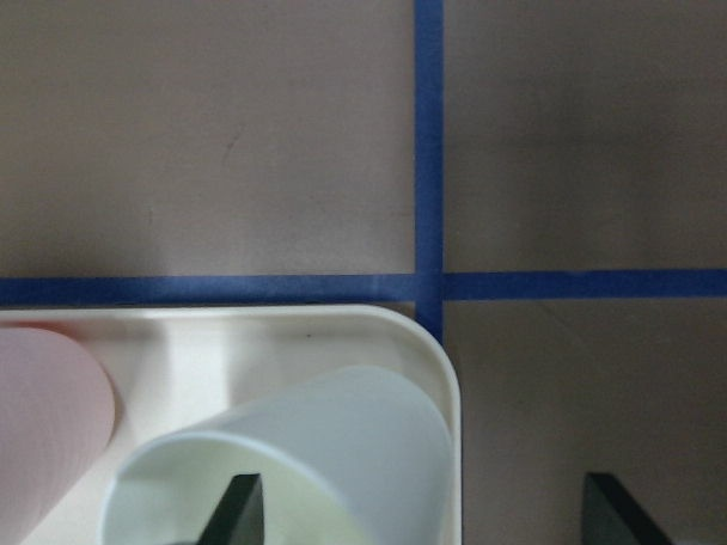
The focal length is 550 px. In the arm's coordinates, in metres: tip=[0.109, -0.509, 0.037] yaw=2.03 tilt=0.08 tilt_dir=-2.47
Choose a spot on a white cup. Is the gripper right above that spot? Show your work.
White cup: at (324, 444)
Going straight down, the gripper lands at: (426, 474)
Offset right in the picture ≈ -0.029 m
Offset up in the picture ≈ 0.016 m
Picture right, in the arm's axes = (cos(yaw), sin(yaw)) = (cos(2.03), sin(2.03)) = (-0.443, 0.896)
Picture up, in the arm's axes = (-sin(yaw), cos(yaw)) = (-0.896, -0.443)
Move = offset right · picture right + offset up · picture up = -0.029 · (-0.443, 0.896) + 0.016 · (-0.896, -0.443) = (-0.001, -0.033) m
Goal = tip + move = (0.109, -0.509) + (-0.001, -0.033) = (0.108, -0.542) m
Length of the move = √((-0.001)² + (-0.033)²) = 0.033 m
Lined up (within 0.02 m)? 0.033 ≥ 0.02, so no
